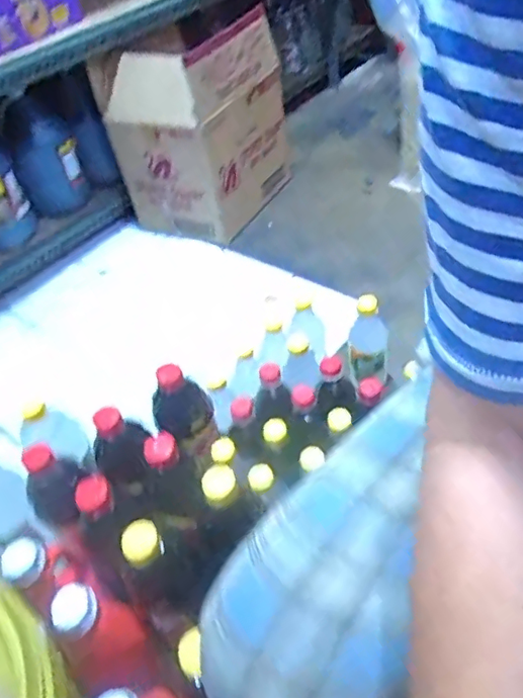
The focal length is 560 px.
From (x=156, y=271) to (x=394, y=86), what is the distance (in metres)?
1.025

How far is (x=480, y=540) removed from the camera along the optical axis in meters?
0.222

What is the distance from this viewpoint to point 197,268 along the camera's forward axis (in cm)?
130.8

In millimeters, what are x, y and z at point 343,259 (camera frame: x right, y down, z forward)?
(183, -199, 1241)

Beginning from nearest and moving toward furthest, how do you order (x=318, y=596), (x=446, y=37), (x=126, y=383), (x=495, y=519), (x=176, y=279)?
(x=446, y=37)
(x=495, y=519)
(x=318, y=596)
(x=126, y=383)
(x=176, y=279)

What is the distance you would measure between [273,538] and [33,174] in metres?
1.166

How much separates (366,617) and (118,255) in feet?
3.992

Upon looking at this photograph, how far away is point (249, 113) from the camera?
1235mm

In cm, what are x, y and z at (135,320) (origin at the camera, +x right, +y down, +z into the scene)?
(-28.1, -6.4, 125.7)

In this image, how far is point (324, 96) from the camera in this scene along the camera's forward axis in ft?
6.010

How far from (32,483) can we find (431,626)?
0.503 meters

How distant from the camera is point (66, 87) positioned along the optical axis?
1152mm

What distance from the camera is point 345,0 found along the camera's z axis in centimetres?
182.0

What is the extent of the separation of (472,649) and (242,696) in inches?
4.12

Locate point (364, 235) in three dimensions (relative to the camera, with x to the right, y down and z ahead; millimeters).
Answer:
(237, -261, 1277)

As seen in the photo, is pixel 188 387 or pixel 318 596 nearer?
pixel 318 596

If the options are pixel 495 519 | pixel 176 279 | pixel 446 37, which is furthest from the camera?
pixel 176 279

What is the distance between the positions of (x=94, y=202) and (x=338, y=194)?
0.596 m

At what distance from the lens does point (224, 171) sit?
120.9 centimetres

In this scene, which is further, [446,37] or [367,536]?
[367,536]

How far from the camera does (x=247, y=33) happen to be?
45.93 inches

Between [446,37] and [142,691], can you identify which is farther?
[142,691]

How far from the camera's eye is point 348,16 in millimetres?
1855
